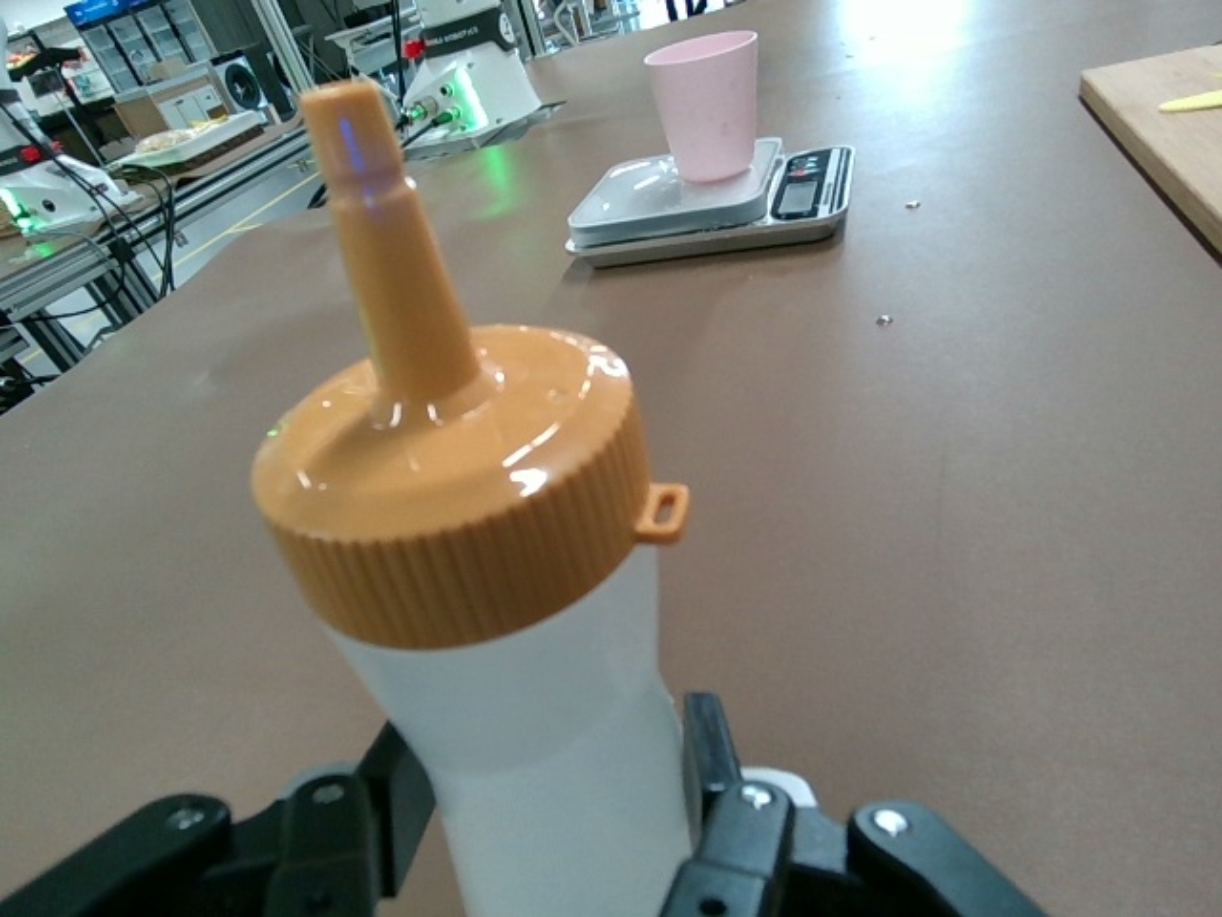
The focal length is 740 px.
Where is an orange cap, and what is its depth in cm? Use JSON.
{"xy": [455, 486], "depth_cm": 8.0}
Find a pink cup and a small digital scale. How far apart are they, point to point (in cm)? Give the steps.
Pink cup: at (701, 77), depth: about 47.9 cm
Small digital scale: at (642, 214), depth: about 52.2 cm
Difference across the image: about 8.5 cm
Depth difference = 52.2 - 47.9 = 4.3 cm
Distance = sqrt(difference across the image^2 + depth difference^2) = sqrt(8.5^2 + 4.3^2) = 9.5 cm
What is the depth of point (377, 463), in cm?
8.4
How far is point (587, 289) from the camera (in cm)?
53.1
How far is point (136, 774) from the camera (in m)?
0.276
